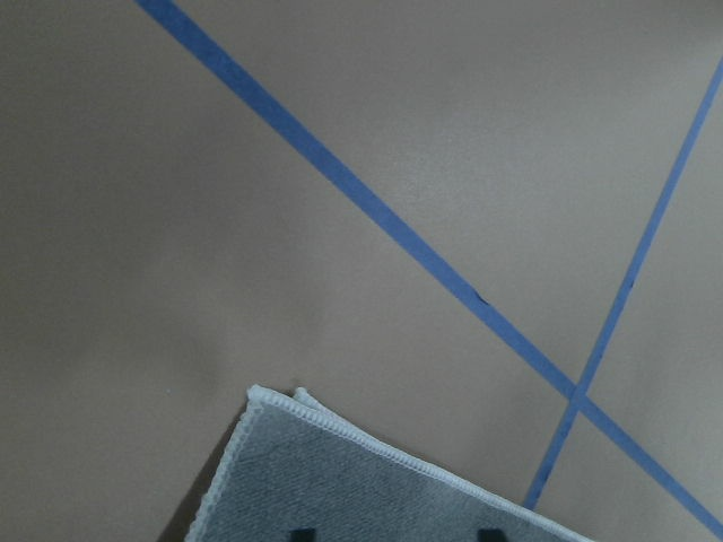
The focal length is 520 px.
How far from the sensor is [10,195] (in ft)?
0.566

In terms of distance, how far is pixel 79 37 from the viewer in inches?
7.14

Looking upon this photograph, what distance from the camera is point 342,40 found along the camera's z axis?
23.1 centimetres

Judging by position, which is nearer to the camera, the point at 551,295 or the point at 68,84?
the point at 68,84

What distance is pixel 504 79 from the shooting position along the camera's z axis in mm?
278

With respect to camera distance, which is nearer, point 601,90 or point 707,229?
point 601,90

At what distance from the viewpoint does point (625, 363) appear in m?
0.328

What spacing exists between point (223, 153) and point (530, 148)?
170 mm

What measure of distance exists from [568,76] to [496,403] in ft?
0.626

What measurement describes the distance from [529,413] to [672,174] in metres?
0.197

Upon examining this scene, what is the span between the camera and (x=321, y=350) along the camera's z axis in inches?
8.94

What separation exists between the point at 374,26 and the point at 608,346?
229 millimetres

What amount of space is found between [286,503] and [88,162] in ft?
0.498

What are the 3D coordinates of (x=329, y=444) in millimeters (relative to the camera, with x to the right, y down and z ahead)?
(-14, 73, 225)

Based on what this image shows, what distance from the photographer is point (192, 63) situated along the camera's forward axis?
20.0 centimetres

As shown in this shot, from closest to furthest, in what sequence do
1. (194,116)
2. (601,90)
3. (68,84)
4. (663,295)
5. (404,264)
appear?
(68,84)
(194,116)
(404,264)
(601,90)
(663,295)

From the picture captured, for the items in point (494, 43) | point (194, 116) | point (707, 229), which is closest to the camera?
point (194, 116)

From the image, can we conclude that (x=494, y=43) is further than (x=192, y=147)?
Yes

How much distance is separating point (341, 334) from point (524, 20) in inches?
7.82

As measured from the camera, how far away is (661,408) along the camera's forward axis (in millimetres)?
348

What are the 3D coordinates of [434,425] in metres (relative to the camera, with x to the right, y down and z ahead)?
(0.036, 0.075, 0.257)

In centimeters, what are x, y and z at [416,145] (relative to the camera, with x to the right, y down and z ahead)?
(2.6, -6.1, 25.1)

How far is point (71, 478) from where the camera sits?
7.14 inches
